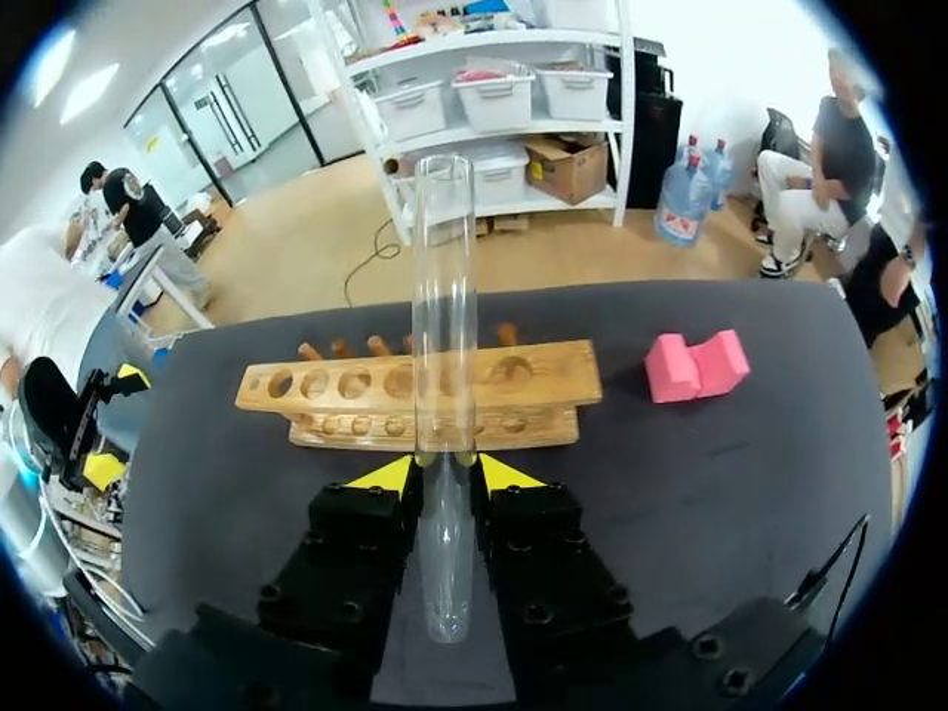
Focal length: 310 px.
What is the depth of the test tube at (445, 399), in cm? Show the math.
True size ≈ 2.0 cm
Edge pixels: (415, 399), (473, 399)
Size in pixels = 473 - 415 = 58 px
Depth = focal length · true size / size in pixels = 310 · 2.0 / 58 = 10.7 cm
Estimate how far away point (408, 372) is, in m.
0.175
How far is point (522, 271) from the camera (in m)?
1.348
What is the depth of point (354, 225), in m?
1.890
